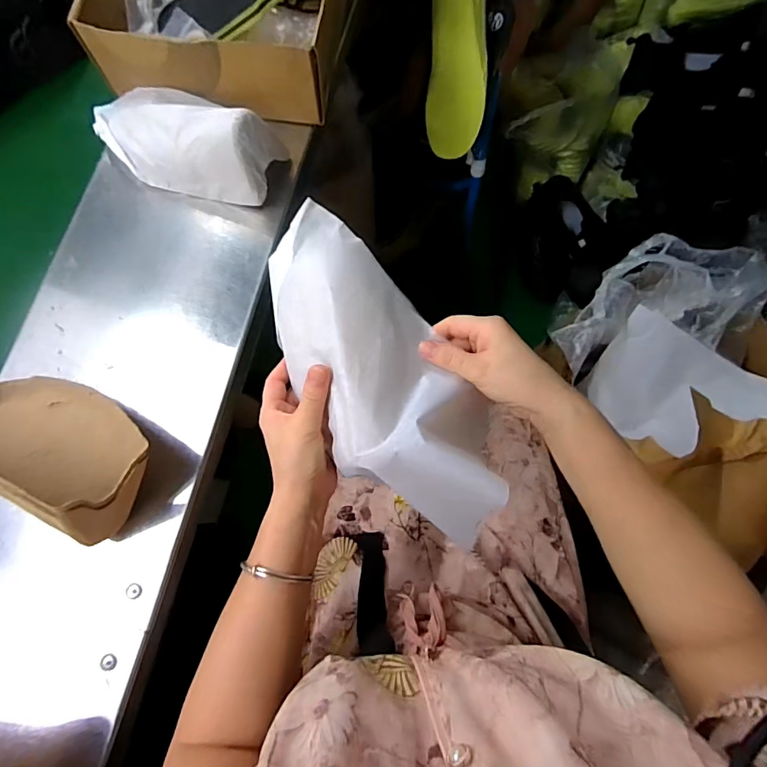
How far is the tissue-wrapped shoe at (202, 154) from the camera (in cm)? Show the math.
Edge pixels: (94, 108), (286, 161)
Real span across the line of sight ≈ 22.4 cm
Span in pixels = sqrt((286 - 94)^2 + (161 - 108)^2) = 199 px
Focal length ≈ 460 px
Distance from the camera = focal length * real span / span in pixels = 460 * 22.4 / 199 = 51.8 cm
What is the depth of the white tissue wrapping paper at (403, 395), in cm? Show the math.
Edge pixels: (271, 255), (479, 533)
Real span across the line of sight ≈ 29.2 cm
Span in pixels = sqrt((479 - 271)^2 + (533 - 255)^2) = 347 px
Distance from the camera = focal length * real span / span in pixels = 460 * 29.2 / 347 = 38.7 cm
